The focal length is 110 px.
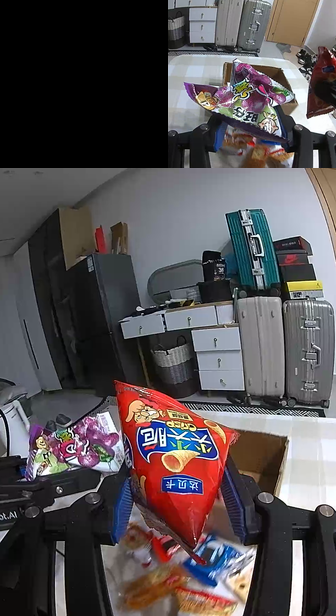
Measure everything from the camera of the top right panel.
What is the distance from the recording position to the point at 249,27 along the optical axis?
4.412ft

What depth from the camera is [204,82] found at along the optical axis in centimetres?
44.2

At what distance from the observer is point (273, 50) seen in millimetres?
1782

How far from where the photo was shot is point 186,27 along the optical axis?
1285 millimetres

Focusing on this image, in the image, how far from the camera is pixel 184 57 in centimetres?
52.6

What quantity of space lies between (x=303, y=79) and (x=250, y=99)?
0.576 m

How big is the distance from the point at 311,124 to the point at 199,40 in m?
1.558

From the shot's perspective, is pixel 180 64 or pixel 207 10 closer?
pixel 180 64

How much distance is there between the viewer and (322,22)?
1.693m

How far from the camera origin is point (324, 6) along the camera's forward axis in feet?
5.045

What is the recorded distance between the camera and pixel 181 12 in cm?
112.8

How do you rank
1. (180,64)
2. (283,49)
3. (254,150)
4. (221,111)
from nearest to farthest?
1. (221,111)
2. (254,150)
3. (180,64)
4. (283,49)

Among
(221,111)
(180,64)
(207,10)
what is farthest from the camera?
(207,10)

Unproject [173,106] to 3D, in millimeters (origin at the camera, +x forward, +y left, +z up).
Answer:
(328, 275, -83)

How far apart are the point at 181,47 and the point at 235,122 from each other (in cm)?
172.8

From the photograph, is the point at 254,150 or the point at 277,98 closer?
the point at 277,98

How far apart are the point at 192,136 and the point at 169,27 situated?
1.658 m

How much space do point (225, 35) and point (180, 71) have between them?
43.15 inches

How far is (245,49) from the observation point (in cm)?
157.0

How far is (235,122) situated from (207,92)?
4.3cm

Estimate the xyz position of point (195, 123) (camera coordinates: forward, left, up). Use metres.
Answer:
(0.311, 0.178, -0.127)

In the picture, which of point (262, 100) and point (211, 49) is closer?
point (262, 100)

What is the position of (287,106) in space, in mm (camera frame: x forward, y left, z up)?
(299, -96, -63)
